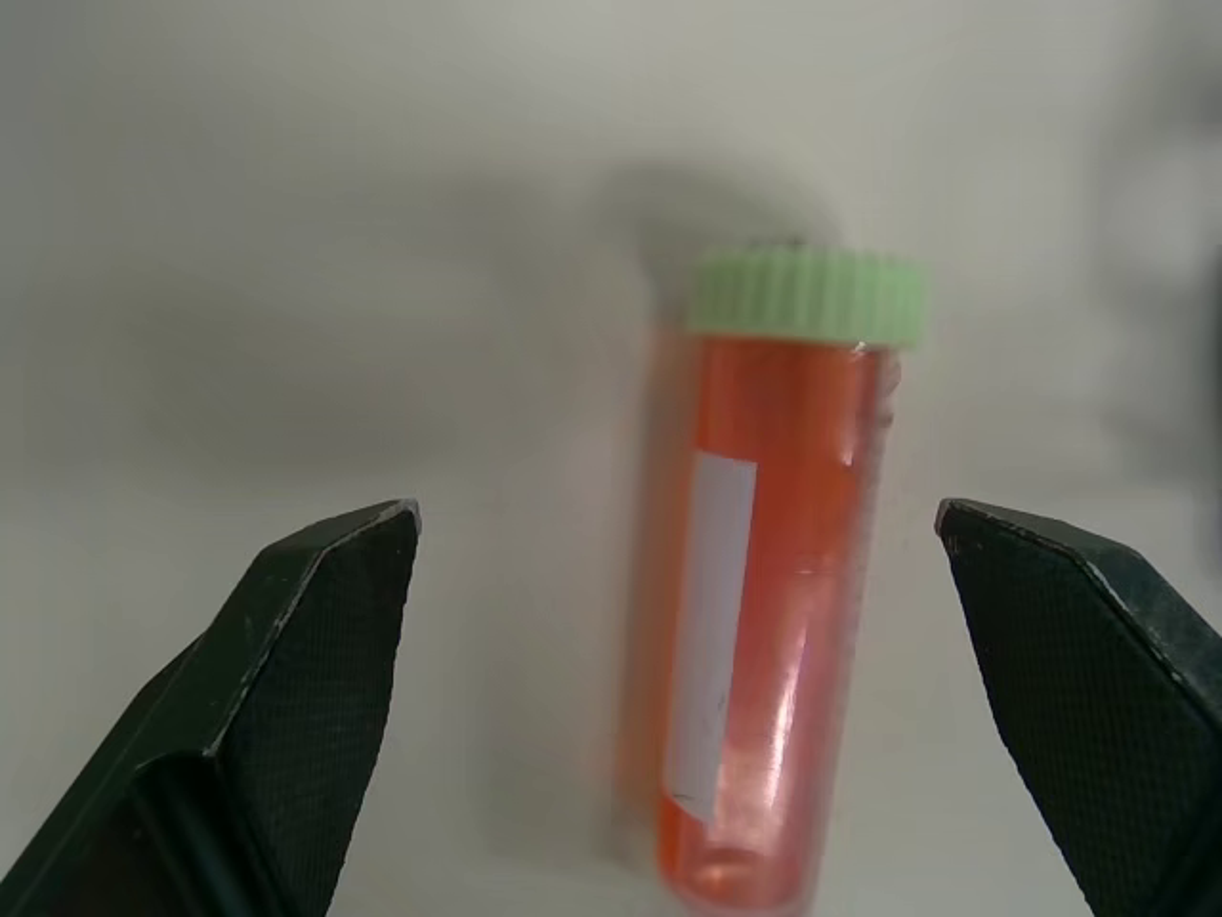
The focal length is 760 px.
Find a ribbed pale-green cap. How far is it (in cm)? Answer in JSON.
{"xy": [808, 297], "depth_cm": 10.8}
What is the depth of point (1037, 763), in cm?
7.7
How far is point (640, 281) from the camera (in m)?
0.126
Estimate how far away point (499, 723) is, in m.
0.133
